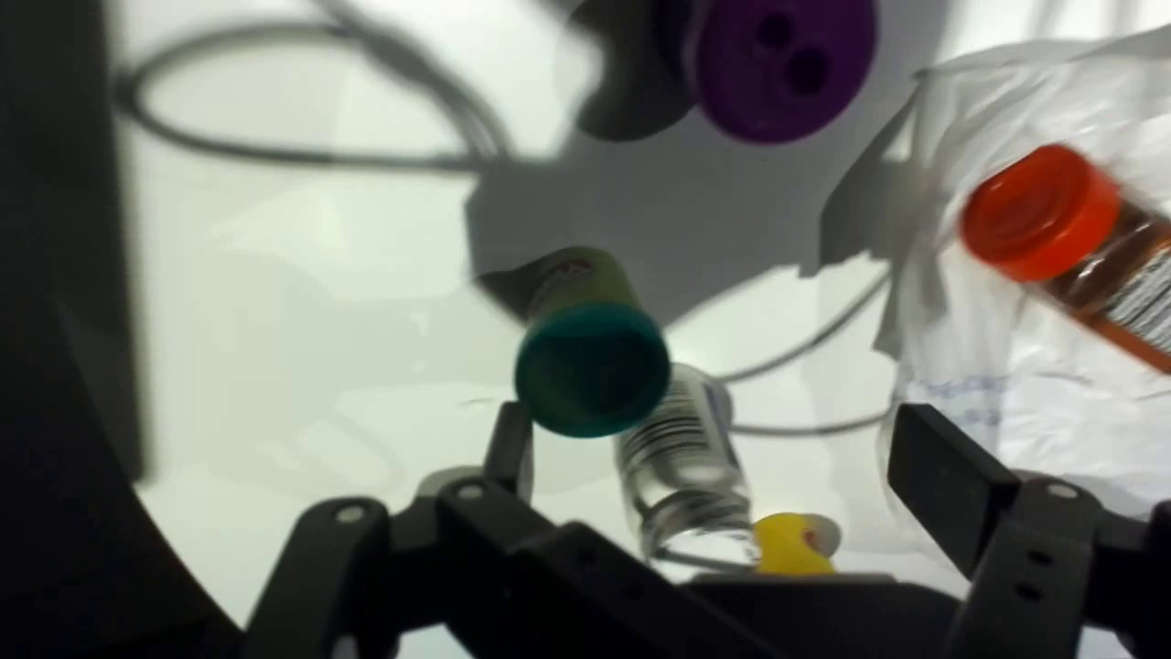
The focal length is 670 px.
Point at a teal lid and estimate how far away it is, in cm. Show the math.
Position in the image: (591, 360)
Opposite edges: (515, 370), (670, 370)
Apparent span = 670 − 515 = 155 px
Real span ≈ 4.9 cm
Depth = focal length × real span ÷ apparent span = 670 × 4.9 ÷ 155 = 21.2 cm
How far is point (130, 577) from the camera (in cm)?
32.4
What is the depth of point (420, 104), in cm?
21.2
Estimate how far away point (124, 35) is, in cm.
19.3
